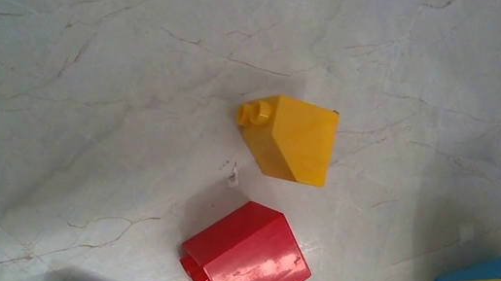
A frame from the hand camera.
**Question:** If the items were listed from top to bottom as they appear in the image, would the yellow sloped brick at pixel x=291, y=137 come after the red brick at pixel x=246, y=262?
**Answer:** no

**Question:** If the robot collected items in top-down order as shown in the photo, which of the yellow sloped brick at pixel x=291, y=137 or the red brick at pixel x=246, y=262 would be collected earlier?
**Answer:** the yellow sloped brick

